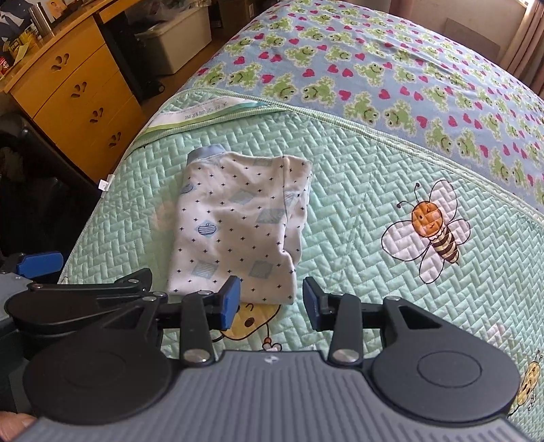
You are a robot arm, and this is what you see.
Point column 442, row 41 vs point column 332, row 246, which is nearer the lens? Closer: point column 332, row 246
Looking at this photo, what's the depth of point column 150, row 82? 1121 millimetres from the camera.
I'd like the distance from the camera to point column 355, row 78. Point column 355, row 78 sits about 492 millimetres away.
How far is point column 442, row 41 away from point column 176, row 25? I get 1364 millimetres.
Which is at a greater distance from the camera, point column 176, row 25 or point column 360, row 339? Probably point column 176, row 25.
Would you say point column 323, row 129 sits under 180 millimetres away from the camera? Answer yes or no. no
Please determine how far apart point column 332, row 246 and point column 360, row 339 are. That's roughly 283 millimetres.
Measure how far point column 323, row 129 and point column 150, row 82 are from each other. Close to 1193 millimetres.
